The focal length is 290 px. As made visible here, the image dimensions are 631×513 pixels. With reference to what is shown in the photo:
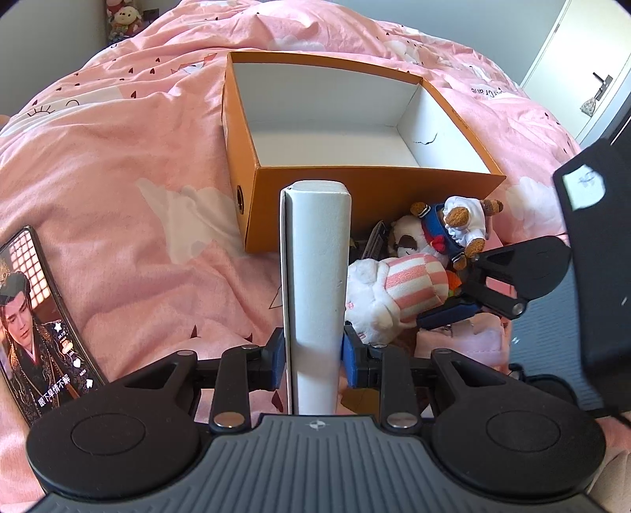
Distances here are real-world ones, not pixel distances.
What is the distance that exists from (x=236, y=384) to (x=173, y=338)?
0.360 feet

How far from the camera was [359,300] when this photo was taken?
22.4cm

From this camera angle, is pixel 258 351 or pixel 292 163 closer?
pixel 258 351

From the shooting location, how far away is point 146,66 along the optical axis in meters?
0.371

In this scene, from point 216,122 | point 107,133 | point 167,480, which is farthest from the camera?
point 216,122

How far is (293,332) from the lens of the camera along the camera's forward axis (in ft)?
0.400

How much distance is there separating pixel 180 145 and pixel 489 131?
1.518 feet

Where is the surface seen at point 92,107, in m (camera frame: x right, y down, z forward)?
(-0.227, -0.157, 0.198)

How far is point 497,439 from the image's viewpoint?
46 millimetres

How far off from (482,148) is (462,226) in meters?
0.161

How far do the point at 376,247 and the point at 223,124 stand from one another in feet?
0.738

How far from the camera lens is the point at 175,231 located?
0.236 m

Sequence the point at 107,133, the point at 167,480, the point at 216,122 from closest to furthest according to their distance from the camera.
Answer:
the point at 167,480
the point at 107,133
the point at 216,122

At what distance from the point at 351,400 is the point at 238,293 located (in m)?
0.128

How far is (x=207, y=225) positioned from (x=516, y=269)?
0.251 m

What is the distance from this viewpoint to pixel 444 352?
0.297 ft

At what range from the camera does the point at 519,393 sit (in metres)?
0.059

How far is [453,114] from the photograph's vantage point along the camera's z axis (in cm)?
32.3

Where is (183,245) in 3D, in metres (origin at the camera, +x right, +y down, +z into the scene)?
(-0.114, -0.015, 0.230)

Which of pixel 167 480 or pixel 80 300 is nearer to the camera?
pixel 167 480

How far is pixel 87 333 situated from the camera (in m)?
0.125

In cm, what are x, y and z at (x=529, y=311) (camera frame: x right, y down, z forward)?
(11.4, 2.6, 12.7)

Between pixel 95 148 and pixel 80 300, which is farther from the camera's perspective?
pixel 95 148
